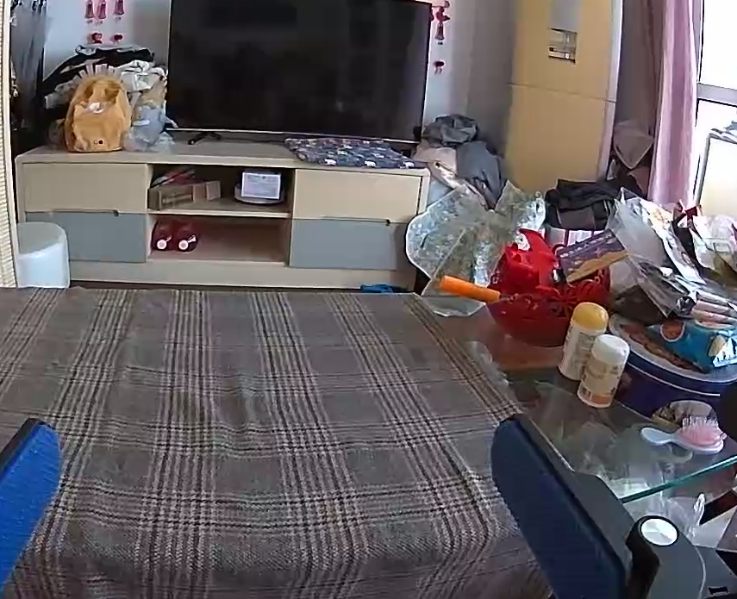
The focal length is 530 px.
Please identify which of the spot at (385, 84) and the spot at (357, 427) is nearest the camera. The spot at (357, 427) is nearer the lens.
Straight-line distance, the spot at (724, 344) to the spot at (491, 539)? A rough figure will do. I get 40 cm.
Find how much deeper the spot at (643, 78) is than the spot at (121, 422) in this image. A rough figure will do. Around 147 cm deeper.
